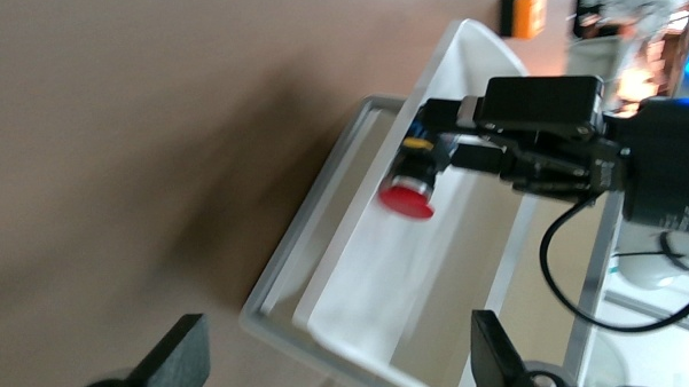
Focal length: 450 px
Query: By how much should the gripper move forward to bring its tips level with the red cap at column 406, row 200? I need it in mm. No need to be exact. Leave out the unit.
Result: 148
Query: How far does the red cap at column 406, row 200 sit to either side of the jaws? I need it in mm. No need to be exact. Leave out the unit. Use signs: + is left.
Result: -35
Query: My camera shows the red cap at column 406, row 200; should I move up or down in this frame to point straight at it?
Result: up
